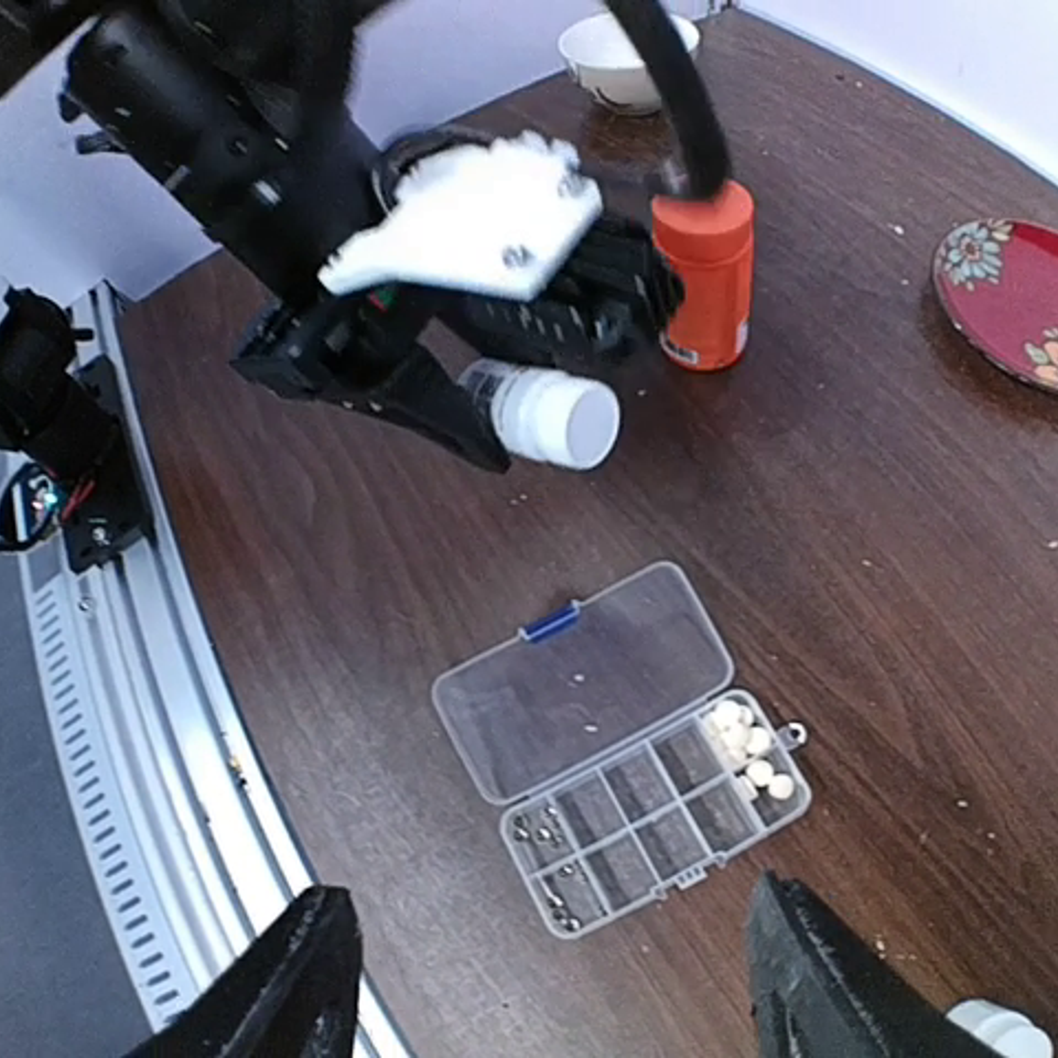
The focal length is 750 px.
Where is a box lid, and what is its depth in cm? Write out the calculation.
Position in the image: (620, 662)
Opposite edges: (456, 748), (705, 616)
Size in the image = √((705 − 456)² + (748 − 616)²) = 282 px
True size ≈ 13.7 cm
Depth = focal length × true size ÷ size in the image = 750 × 13.7 ÷ 282 = 36.4 cm
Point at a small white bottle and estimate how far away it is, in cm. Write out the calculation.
Position in the image: (556, 417)
Opposite edges: (526, 458), (548, 368)
Size in the image = √((548 − 526)² + (458 − 368)²) = 93 px
True size ≈ 3.2 cm
Depth = focal length × true size ÷ size in the image = 750 × 3.2 ÷ 93 = 25.8 cm
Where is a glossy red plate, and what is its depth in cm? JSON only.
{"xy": [1030, 296], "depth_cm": 40.8}
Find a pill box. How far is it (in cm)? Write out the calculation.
Position in the image: (580, 728)
Opposite edges: (503, 808), (740, 690)
Size in the image = √((740 − 503)² + (808 − 690)²) = 265 px
True size ≈ 12.2 cm
Depth = focal length × true size ÷ size in the image = 750 × 12.2 ÷ 265 = 34.5 cm
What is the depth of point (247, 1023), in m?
0.060
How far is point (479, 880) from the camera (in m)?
0.316
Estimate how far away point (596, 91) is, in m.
0.536
